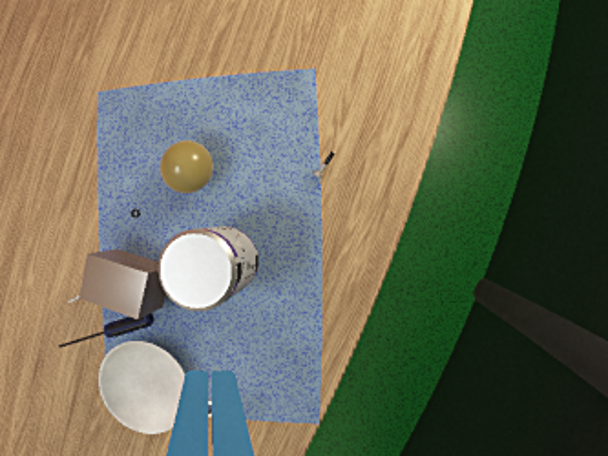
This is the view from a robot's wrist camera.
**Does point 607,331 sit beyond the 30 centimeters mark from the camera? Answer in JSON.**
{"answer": true}

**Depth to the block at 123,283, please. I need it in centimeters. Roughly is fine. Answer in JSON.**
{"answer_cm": 46}

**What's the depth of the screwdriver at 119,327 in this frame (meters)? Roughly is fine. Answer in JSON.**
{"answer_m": 0.52}

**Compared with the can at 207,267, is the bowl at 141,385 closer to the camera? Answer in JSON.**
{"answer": false}

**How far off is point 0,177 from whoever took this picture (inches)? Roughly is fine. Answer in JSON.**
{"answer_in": 22}

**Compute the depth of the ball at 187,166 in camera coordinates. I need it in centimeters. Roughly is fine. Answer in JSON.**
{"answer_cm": 47}

